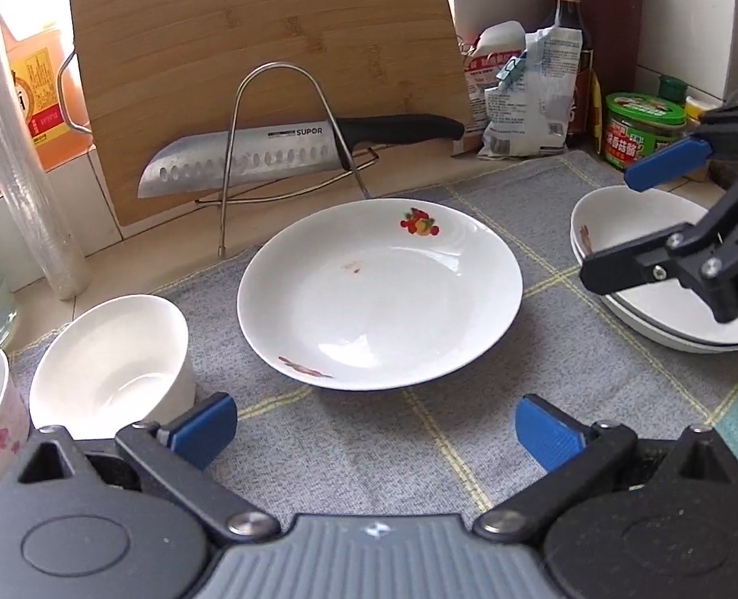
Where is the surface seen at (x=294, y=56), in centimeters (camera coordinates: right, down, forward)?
(-6.6, -21.1, 32.9)

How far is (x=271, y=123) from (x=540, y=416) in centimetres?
31.6

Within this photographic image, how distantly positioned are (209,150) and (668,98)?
20.92 inches

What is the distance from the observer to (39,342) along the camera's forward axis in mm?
298

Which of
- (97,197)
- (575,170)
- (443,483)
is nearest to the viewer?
(443,483)

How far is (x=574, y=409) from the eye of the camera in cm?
22.1

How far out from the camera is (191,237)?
397 mm

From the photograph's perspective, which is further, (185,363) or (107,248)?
(107,248)

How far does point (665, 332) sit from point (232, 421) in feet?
0.77

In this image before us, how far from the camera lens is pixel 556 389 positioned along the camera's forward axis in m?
0.23

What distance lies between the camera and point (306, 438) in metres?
0.23

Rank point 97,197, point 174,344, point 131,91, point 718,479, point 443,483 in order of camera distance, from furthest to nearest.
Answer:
1. point 97,197
2. point 131,91
3. point 174,344
4. point 443,483
5. point 718,479

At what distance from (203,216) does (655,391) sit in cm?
43.1

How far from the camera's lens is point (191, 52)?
0.966 feet

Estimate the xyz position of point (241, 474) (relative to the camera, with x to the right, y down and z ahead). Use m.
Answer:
(-0.069, 0.095, 0.214)

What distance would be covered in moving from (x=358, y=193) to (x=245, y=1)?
21.8 cm

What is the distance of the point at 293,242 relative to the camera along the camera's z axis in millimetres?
320

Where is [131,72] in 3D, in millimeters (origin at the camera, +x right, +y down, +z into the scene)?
(-197, -186, 280)

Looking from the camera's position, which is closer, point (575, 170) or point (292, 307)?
point (292, 307)

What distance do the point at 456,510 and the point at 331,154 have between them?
297 mm

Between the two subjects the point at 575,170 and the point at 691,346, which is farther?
the point at 575,170

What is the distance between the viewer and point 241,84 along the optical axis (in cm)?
29.6

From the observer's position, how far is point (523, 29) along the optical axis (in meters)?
0.47
